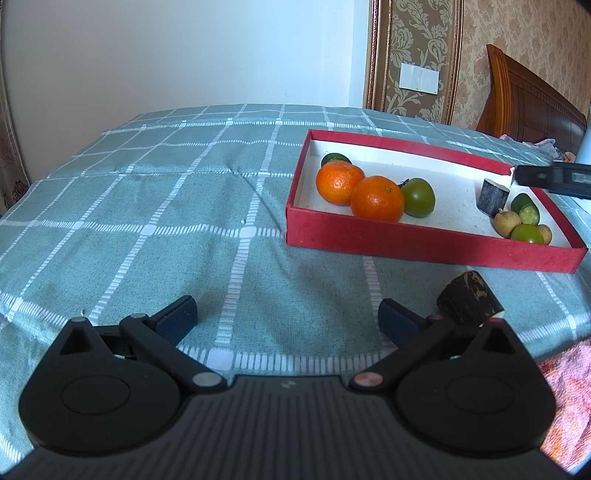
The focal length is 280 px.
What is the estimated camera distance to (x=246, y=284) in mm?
169

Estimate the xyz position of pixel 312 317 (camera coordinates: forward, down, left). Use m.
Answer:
(0.150, 0.048, -0.014)

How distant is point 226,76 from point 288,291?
0.766 m

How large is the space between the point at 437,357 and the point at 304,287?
101 millimetres

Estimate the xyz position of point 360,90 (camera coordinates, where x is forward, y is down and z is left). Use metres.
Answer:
(0.755, -0.446, -0.227)

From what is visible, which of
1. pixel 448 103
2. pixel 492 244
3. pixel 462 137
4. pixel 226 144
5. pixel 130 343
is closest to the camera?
pixel 130 343

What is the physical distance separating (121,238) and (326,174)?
18.2cm

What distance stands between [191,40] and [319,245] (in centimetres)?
77.4

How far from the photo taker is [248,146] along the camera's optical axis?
1.176 ft

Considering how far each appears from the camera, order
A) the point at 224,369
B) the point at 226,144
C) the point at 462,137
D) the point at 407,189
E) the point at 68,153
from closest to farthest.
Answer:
the point at 224,369 < the point at 407,189 < the point at 226,144 < the point at 462,137 < the point at 68,153

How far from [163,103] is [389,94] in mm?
708

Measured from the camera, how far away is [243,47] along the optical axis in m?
0.669

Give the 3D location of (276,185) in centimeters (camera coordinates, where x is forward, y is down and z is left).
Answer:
(27.3, -4.8, 1.1)

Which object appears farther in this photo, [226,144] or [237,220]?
[226,144]

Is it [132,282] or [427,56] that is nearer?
[132,282]

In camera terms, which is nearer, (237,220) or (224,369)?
(224,369)

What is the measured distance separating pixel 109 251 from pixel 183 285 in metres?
0.081

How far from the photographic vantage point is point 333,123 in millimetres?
457

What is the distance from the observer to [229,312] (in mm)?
151

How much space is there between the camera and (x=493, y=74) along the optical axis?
75.9 centimetres

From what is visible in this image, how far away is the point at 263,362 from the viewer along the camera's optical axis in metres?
0.127

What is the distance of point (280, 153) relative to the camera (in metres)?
0.343

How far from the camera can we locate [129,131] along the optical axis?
453 mm
